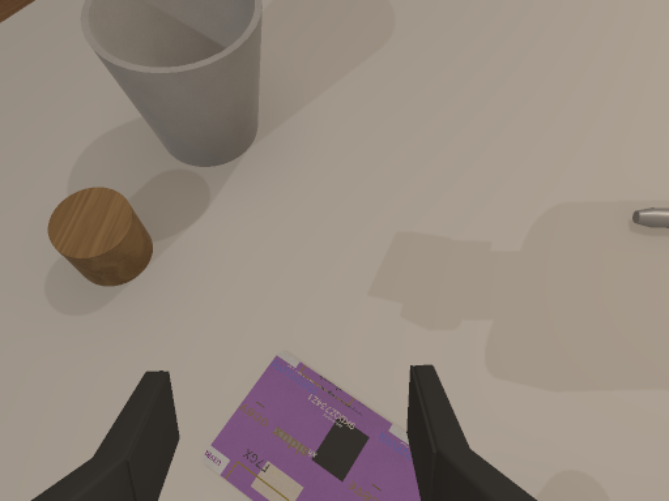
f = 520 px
I want to know how far the card at (311, 442) is from the camera. I need it in cm.
=> about 21 cm
Pixel (328, 54): less than 70 cm from camera?
=> yes
The cup at (188, 97) — depth? I need it in cm.
=> about 21 cm
